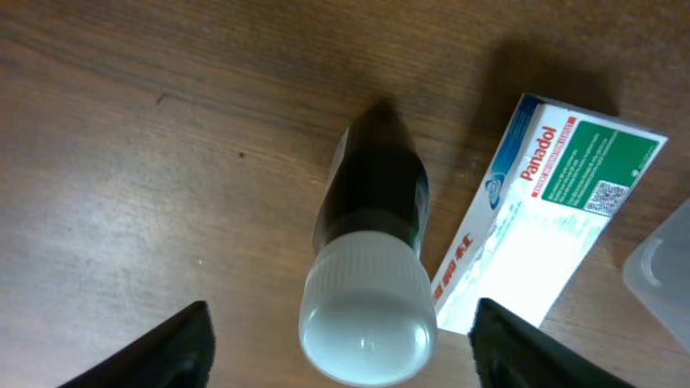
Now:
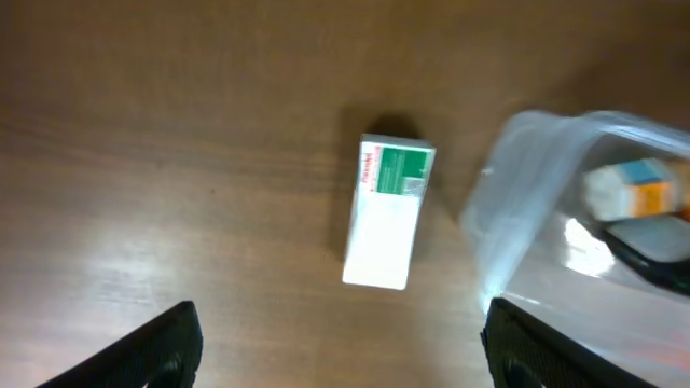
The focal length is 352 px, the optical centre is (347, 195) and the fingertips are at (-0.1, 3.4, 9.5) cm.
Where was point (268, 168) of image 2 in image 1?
[343, 130]
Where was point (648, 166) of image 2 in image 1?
out of view
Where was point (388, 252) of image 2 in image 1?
[521, 298]
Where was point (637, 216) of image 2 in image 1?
out of view
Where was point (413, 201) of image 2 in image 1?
[596, 222]
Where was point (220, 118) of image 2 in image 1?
[279, 27]
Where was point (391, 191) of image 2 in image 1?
[566, 201]
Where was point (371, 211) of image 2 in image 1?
[520, 231]
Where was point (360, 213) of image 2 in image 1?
[500, 231]
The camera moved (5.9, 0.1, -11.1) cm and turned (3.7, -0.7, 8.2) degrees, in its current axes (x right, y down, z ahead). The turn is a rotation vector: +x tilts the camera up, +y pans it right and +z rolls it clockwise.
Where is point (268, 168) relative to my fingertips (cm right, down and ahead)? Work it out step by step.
Same point in image 1: (343, 130)
Lens distortion: small
Without the rotation = (343, 130) rotated by (-3.7, 0.7, -8.2) degrees = (340, 154)
Shift in x = 340 - 268 = 72 px
Pixels from centre = 340 - 347 = -7 px
Depth = (focal length * move right - pixels from centre * move ahead) / shift = (352 * 5.9 - (-7) * (-11.1)) / 72 = (2076.8 - 77.7) / 72 = 1999.1 / 72 = 27.8 cm
Right of the camera = (x - centre x) * depth / focal length = (268 - 347) * 27.8 / 352 = -6.2 cm
Down from the camera = (y - centre y) * depth / focal length = (168 - 195) * 27.8 / 352 = -2.1 cm
Offset = (right, down, depth) - fingertips = (-6.2, -2.1, 27.8) - (-0.1, 3.4, 9.5) = (-6.1, -5.5, 18.3) cm
Would the fingertips close on that exact spot? no
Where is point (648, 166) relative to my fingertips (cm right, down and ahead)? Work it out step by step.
Same point in image 1: out of view, so can't triangulate
Depth by eye ≈ 24.2 cm
Right of the camera ≈ 21.1 cm
Down from the camera ≈ -2.0 cm
Offset = (right, down, depth) - fingertips = (21.1, -2.0, 24.2) - (-0.1, 3.4, 9.5) = (21.2, -5.4, 14.7) cm
Would the fingertips close on that exact spot? no
